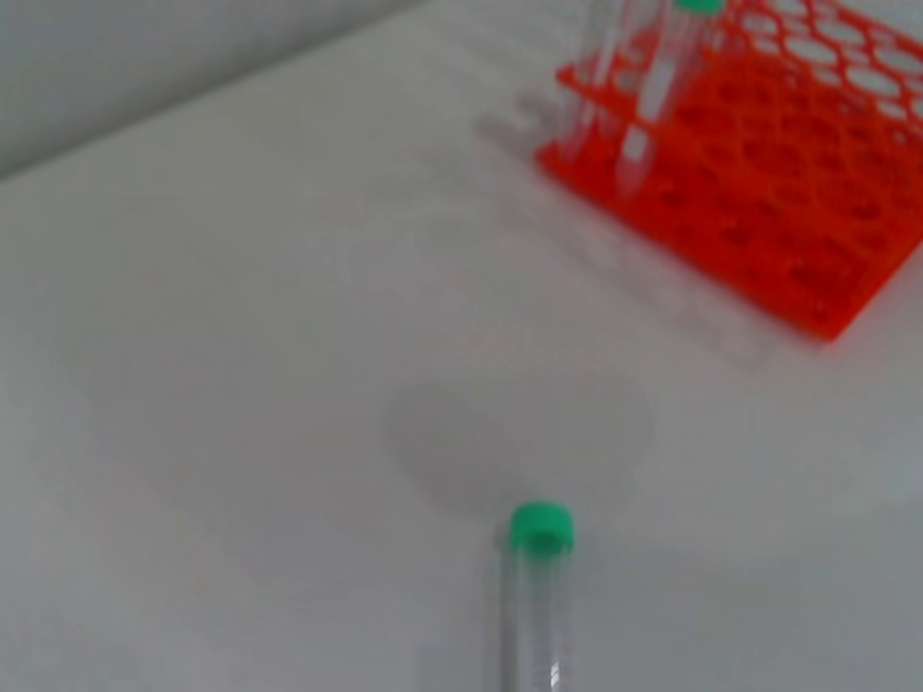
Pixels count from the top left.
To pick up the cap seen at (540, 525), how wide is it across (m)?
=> About 0.022 metres
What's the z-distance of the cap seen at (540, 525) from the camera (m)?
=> About 0.299 metres
